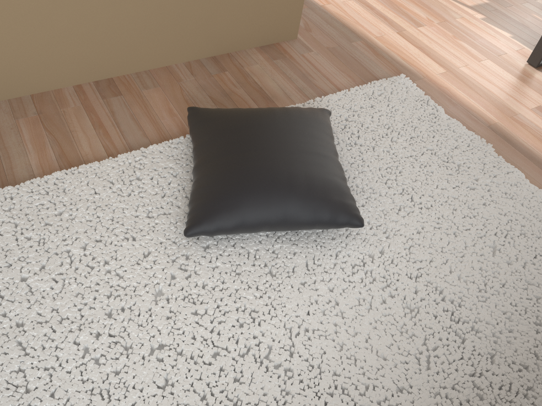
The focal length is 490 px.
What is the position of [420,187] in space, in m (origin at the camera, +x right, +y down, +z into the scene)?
(0.58, -0.06, 1.88)

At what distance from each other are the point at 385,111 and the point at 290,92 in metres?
0.44

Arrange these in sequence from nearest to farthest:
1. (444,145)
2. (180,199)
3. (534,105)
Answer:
(180,199), (444,145), (534,105)

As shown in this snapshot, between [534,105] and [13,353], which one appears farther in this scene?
[534,105]

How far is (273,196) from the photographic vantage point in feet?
5.08

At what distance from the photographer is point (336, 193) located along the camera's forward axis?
1595 millimetres

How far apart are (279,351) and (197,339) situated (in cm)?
23

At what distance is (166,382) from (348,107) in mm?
1370

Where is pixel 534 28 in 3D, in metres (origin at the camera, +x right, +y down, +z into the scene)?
(1.70, -1.12, 3.02)

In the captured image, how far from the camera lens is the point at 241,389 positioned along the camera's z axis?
4.32 feet

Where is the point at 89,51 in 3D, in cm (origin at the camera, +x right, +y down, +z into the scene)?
(-76, -63, 197)

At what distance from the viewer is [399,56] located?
8.43 feet

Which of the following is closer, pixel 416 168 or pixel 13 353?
pixel 13 353

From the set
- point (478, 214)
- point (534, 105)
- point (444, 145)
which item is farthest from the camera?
point (534, 105)

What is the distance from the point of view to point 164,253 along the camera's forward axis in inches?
61.0

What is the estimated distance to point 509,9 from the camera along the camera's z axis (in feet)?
10.4

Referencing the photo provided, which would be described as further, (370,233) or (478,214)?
(478,214)

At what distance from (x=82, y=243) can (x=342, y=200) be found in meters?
0.83

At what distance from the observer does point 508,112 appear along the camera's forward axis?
2.36 meters

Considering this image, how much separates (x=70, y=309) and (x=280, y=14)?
1696 millimetres

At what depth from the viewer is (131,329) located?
4.51 feet

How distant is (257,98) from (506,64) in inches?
59.6

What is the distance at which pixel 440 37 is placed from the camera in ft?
9.11
